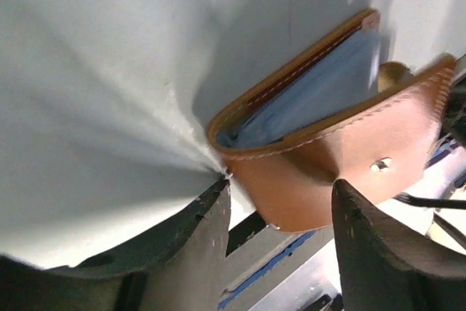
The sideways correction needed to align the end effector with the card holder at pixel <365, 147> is 1.2 inches right.
